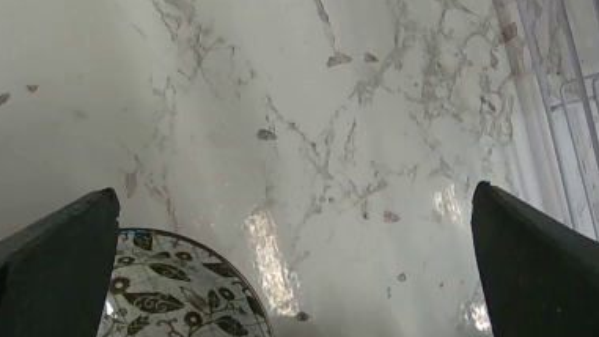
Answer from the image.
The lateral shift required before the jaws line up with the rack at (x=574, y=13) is 19.5 cm to the right.
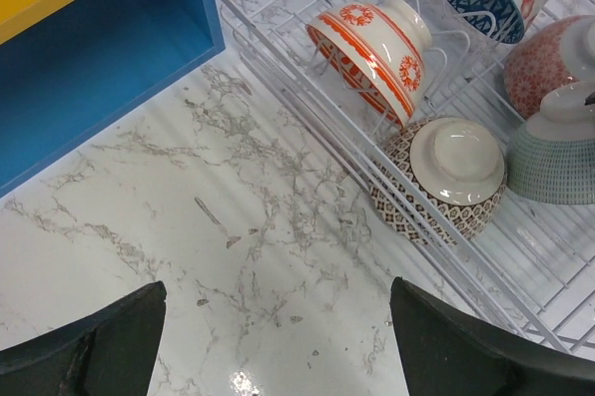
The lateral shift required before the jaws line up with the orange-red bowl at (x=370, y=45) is 6.3 cm to the right.
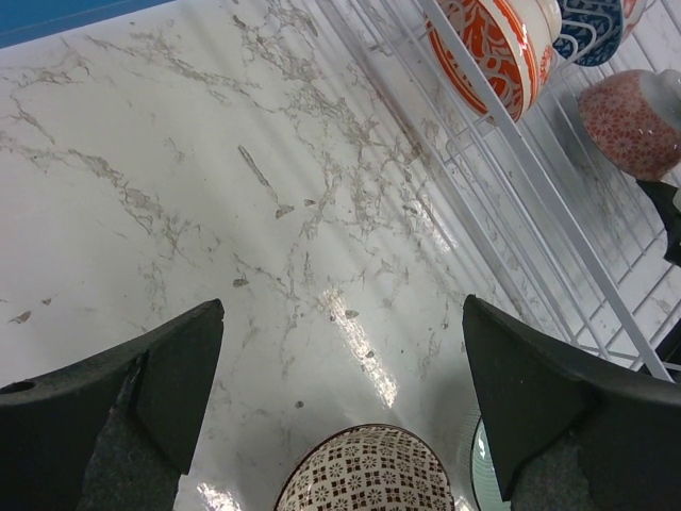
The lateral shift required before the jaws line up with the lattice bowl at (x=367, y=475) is 1.6 cm to the right.
